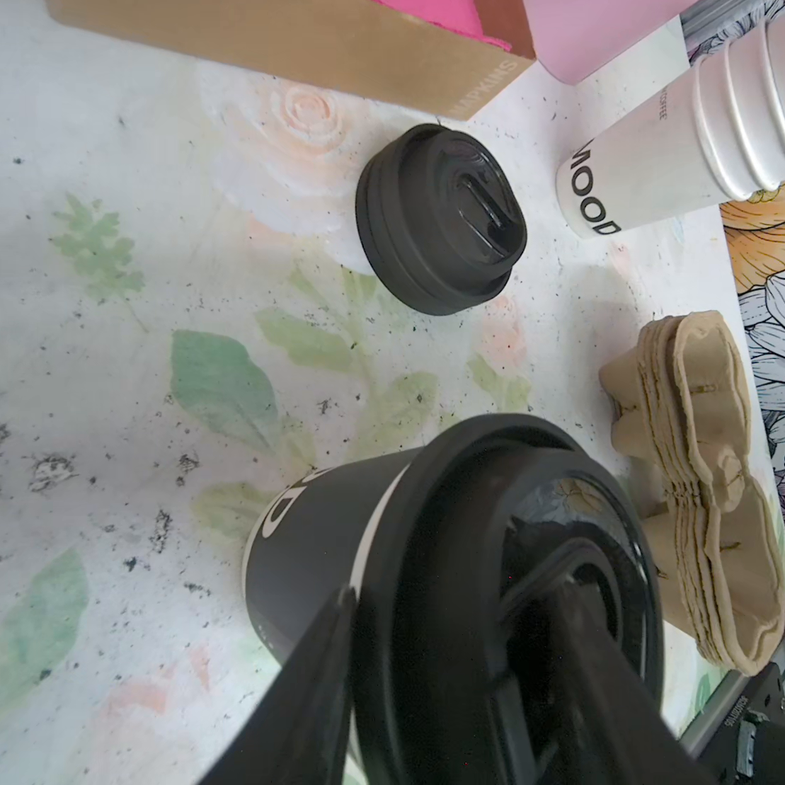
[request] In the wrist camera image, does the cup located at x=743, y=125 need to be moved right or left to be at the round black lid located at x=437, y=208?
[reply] left
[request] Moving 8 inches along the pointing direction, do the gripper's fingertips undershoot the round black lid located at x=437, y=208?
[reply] No
